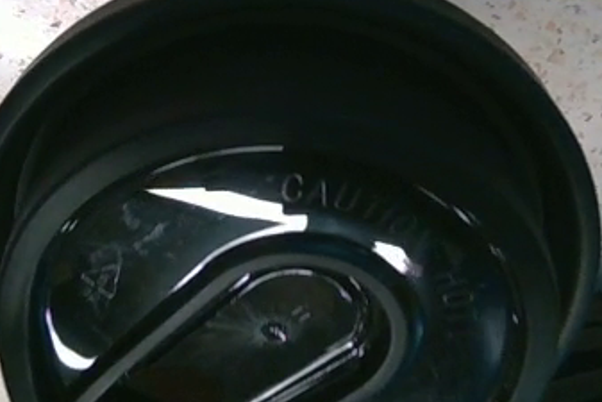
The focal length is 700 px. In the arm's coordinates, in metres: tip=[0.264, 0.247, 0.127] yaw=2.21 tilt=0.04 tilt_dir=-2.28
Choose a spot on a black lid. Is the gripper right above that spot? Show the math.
Black lid: pixel (274, 254)
Spot straight below the gripper: (268, 358)
Error right in the image ≈ 0.001 m
Error up in the image ≈ 0.020 m
Image right, in the arm's axes = (cos(yaw), sin(yaw)) = (cos(2.21), sin(2.21)) = (-0.597, 0.803)
Image up, in the arm's axes = (-sin(yaw), cos(yaw)) = (-0.803, -0.597)
Move = error right × image right + error up × image up = 0.001 × (-0.597, 0.803) + 0.020 × (-0.803, -0.597) = (-0.017, -0.011) m
New position = tip + move = (0.264, 0.247) + (-0.017, -0.011) = (0.247, 0.236) m
Length of the move = √((-0.017)² + (-0.011)²) = 0.02025 m
Lined up (within 0.02 m)? 0.02025 ≥ 0.02, so no
